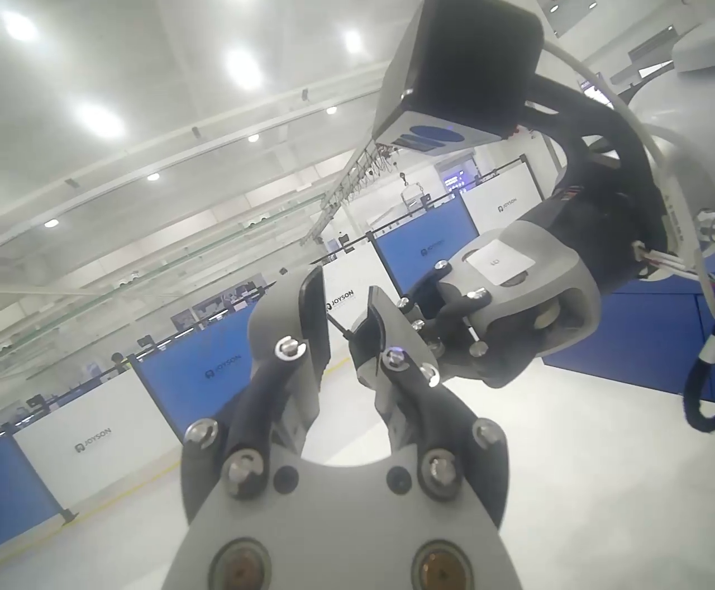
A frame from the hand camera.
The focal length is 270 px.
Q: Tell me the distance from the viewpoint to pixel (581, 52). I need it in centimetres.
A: ~459 centimetres
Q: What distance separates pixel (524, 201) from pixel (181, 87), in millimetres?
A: ~4846 millimetres
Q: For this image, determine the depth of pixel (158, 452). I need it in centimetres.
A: ~273 centimetres
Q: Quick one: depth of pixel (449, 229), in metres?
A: ~3.50 metres
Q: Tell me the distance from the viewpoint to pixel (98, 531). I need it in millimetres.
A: ~2045 millimetres
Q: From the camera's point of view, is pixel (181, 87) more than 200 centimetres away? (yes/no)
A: yes
